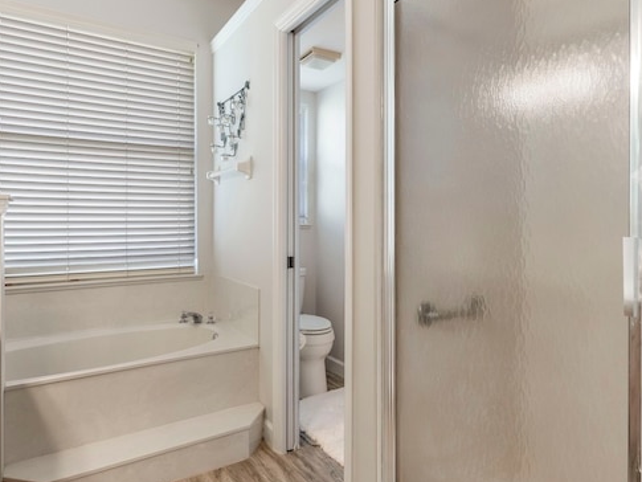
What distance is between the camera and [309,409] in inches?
110

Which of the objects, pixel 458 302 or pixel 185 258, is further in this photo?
pixel 185 258

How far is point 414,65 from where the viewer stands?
142 centimetres

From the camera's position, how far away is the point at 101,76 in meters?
2.88

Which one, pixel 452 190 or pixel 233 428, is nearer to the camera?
pixel 452 190

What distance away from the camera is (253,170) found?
8.48ft

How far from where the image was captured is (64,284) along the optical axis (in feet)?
9.26

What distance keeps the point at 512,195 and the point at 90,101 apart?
2.78 m

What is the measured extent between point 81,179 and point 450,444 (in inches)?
105

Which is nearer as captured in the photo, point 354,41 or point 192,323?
point 354,41

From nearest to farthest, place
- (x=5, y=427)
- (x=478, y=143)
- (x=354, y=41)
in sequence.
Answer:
(x=478, y=143)
(x=354, y=41)
(x=5, y=427)

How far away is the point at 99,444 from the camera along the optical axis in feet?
7.13

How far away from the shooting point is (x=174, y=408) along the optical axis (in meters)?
2.36

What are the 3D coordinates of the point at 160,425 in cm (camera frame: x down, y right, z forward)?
(95, -82, 232)

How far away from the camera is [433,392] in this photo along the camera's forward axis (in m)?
1.41

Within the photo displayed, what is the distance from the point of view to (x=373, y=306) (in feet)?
5.30

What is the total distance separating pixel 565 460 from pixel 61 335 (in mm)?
2819

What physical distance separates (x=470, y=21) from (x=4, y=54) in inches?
108

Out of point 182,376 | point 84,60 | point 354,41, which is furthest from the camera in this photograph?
point 84,60

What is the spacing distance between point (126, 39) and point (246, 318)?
6.64 feet

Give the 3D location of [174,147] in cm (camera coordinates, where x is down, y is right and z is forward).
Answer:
(-68, -106, 316)

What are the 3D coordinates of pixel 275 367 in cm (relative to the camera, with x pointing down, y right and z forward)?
(66, -23, 234)

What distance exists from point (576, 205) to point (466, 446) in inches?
30.4
